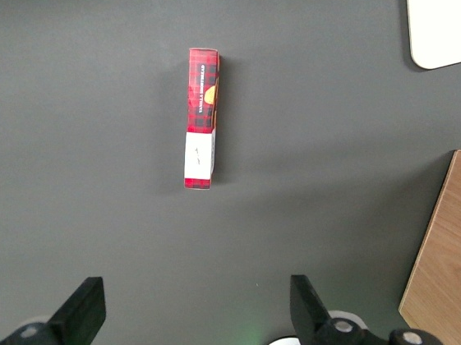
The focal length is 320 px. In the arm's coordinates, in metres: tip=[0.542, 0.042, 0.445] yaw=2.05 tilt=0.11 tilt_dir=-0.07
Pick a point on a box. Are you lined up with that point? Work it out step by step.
Box: pixel (204, 60)
Going straight down, the gripper lands at: (223, 142)
Offset right in the image ≈ -0.023 m
Offset up in the image ≈ 0.136 m
Image right, in the arm's axes = (cos(yaw), sin(yaw)) = (cos(2.05), sin(2.05)) = (-0.461, 0.887)
Image up, in the arm's axes = (-sin(yaw), cos(yaw)) = (-0.887, -0.461)
Move = offset right * image right + offset up * image up = -0.023 * (-0.461, 0.887) + 0.136 * (-0.887, -0.461) = (-0.110, -0.083) m
New position = tip + move = (0.542, 0.042) + (-0.110, -0.083) = (0.432, -0.041) m
Distance to move = sqrt((-0.110)^2 + (-0.083)^2) = 0.138 m
Lined up (within 0.02 m)? 0.138 >= 0.02, so no
